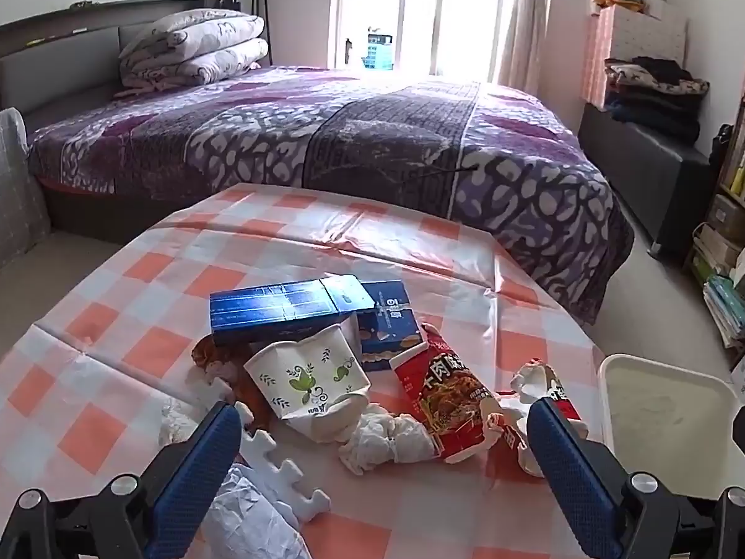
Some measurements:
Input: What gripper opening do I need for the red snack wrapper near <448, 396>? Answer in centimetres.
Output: Approx. 5.2 centimetres.
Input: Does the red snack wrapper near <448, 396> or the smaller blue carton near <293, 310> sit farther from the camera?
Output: The smaller blue carton.
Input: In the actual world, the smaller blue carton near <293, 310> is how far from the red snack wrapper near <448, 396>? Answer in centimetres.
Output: Approx. 14.5 centimetres.
